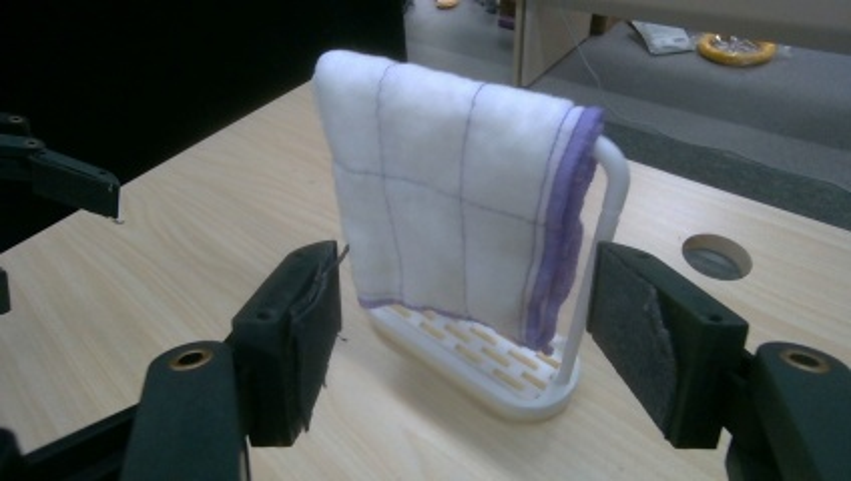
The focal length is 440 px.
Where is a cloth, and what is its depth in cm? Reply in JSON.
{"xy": [464, 165], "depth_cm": 17.6}
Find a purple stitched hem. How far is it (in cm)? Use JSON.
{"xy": [577, 165], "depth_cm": 15.2}
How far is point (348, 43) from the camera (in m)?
1.385
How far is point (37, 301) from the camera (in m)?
0.386
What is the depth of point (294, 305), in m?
0.072
